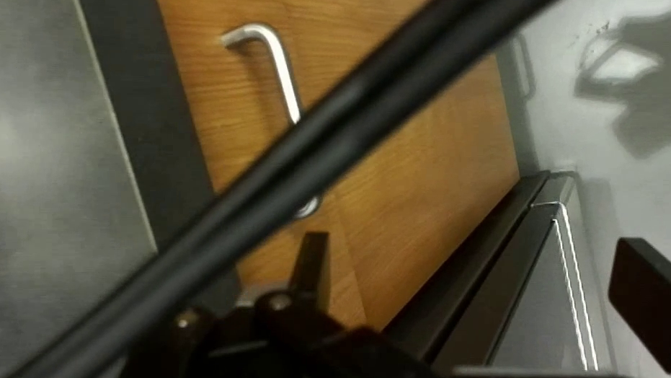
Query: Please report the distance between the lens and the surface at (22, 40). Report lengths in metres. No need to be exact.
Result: 0.21 m
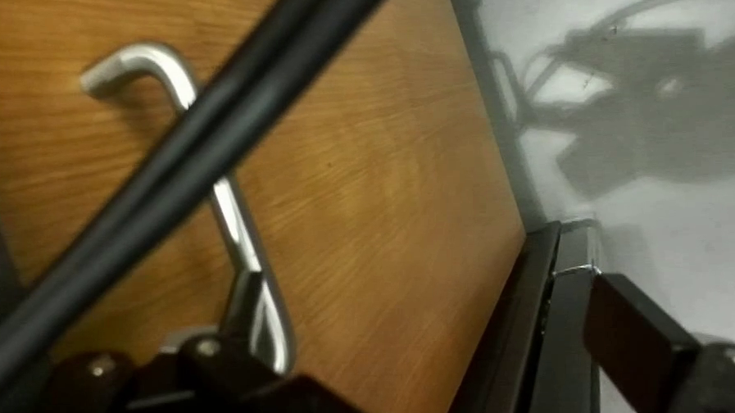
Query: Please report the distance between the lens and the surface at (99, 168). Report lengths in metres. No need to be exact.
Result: 0.16 m
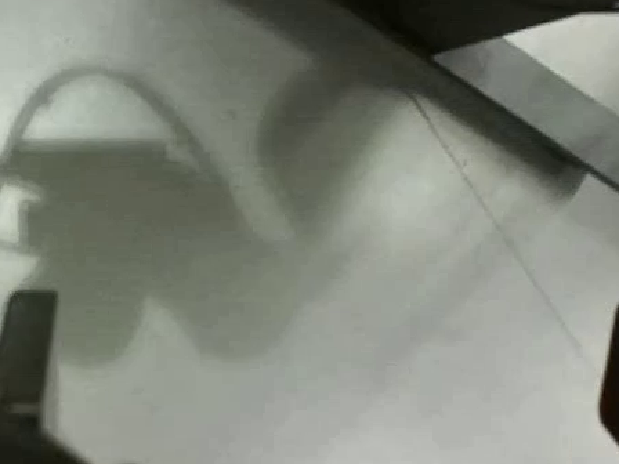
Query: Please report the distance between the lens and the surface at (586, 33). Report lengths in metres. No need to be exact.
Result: 1.23 m
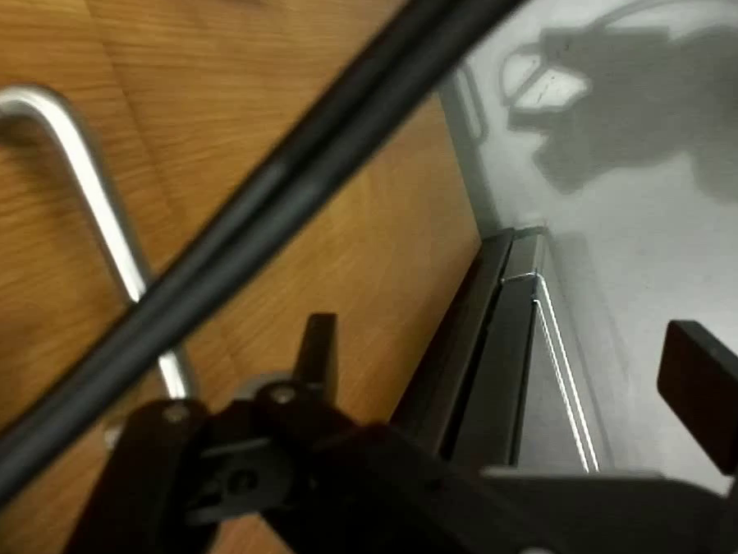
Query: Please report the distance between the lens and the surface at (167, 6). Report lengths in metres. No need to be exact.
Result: 0.27 m
